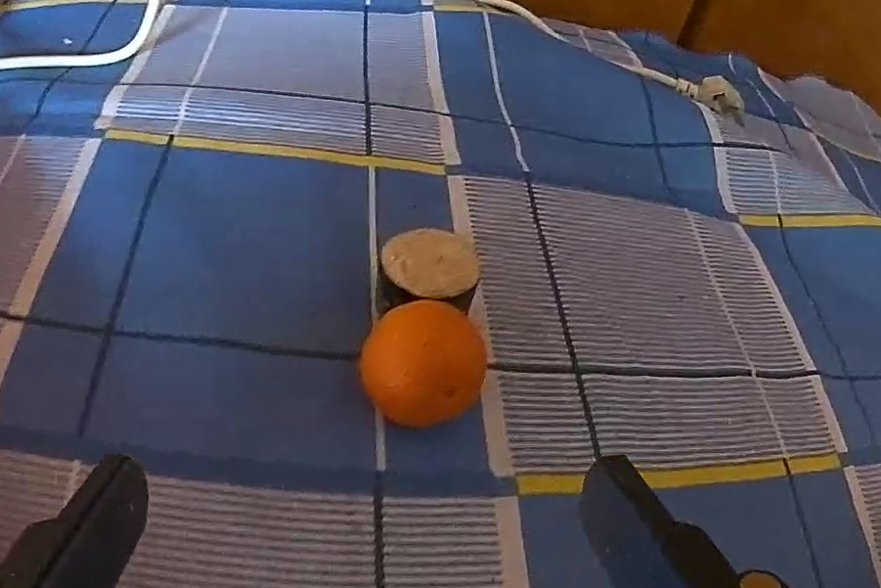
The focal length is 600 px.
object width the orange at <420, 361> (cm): 3.9
